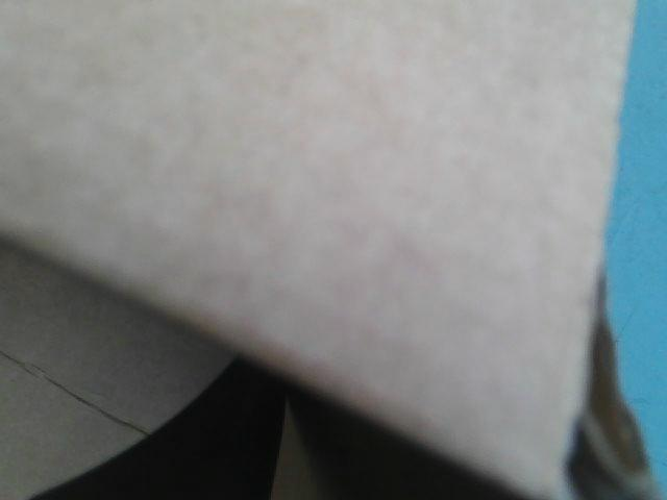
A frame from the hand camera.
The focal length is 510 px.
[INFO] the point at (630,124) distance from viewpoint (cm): 26
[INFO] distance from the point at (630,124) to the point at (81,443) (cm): 30
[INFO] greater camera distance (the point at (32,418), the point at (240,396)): point at (32,418)
